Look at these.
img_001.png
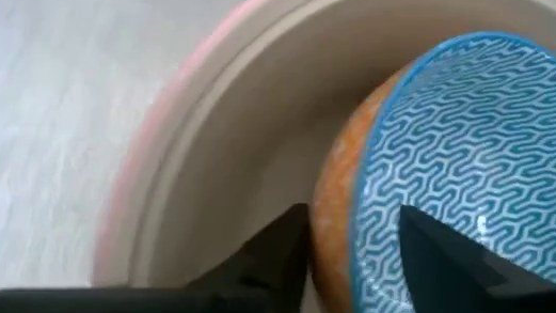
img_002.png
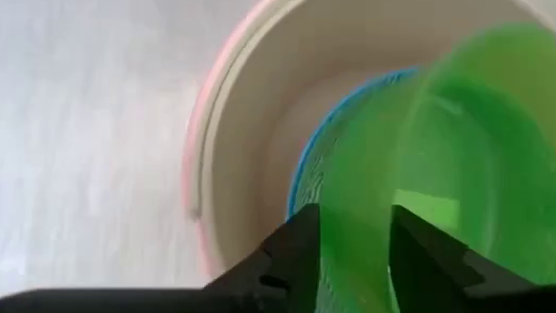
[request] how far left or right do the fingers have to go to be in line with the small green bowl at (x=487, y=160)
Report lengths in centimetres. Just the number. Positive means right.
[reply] 6.2
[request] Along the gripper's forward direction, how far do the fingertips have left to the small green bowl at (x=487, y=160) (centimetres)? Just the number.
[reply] 4.1
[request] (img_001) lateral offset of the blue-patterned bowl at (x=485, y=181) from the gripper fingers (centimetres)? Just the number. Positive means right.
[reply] 5.3
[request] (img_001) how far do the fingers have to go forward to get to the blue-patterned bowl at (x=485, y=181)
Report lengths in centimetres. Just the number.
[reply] 2.1
